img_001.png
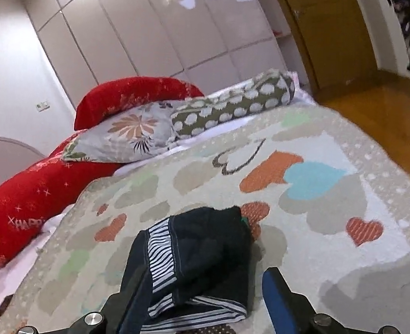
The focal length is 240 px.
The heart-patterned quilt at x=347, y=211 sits 25.8 cm from the camera.
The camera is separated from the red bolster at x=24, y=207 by 70.7 cm.
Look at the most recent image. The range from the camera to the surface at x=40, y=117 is 193.9 cm.
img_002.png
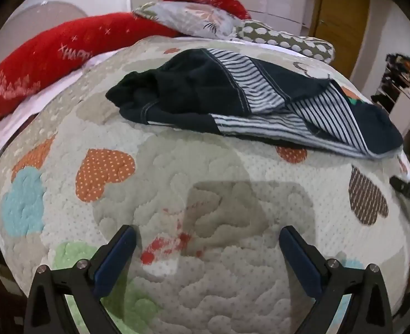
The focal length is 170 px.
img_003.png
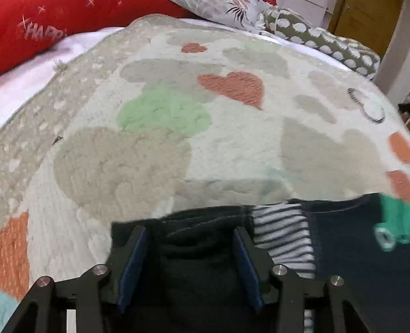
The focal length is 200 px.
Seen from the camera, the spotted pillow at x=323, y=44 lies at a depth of 46.5 cm.
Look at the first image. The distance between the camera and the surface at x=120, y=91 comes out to 92.2 cm.
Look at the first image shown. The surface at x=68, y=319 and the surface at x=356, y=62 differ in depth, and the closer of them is the surface at x=68, y=319.
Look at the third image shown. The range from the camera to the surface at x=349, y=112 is 27.9 cm.
